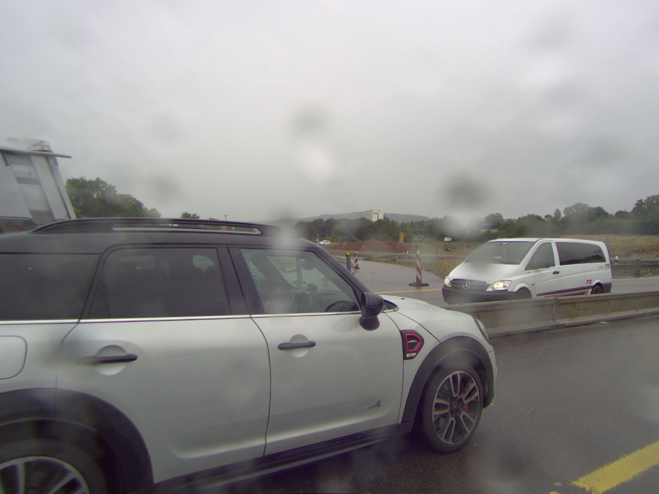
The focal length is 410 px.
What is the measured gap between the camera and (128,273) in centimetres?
205

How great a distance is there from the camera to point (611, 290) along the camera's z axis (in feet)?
31.2

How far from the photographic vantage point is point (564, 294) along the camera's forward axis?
8533mm

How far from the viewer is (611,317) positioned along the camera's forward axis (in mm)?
9564

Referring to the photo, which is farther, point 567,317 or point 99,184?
point 567,317

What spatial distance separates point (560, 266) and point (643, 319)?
1.92 metres

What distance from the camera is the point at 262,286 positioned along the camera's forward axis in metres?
2.50

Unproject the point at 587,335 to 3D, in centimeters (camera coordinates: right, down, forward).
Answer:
(525, 174, 849)

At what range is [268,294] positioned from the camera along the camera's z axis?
2422 millimetres

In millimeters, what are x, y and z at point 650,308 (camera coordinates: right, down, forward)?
(8207, 1513, 10755)

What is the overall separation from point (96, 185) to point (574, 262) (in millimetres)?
11268

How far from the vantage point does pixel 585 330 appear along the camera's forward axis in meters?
8.03

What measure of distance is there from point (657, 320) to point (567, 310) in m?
2.38

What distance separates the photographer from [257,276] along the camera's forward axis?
237cm

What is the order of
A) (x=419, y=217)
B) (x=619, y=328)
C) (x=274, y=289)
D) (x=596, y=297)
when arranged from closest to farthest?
(x=274, y=289) → (x=619, y=328) → (x=596, y=297) → (x=419, y=217)

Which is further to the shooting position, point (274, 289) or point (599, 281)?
point (599, 281)

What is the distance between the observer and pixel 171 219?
7.22 ft

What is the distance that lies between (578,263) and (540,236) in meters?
1.29

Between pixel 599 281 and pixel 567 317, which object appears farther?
pixel 599 281

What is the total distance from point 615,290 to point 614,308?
0.43m

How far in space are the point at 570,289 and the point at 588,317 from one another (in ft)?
6.58

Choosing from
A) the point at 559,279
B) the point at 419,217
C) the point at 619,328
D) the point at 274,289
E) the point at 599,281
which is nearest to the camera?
the point at 274,289

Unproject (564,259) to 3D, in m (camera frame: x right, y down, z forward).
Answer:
(5.92, 0.32, 10.52)
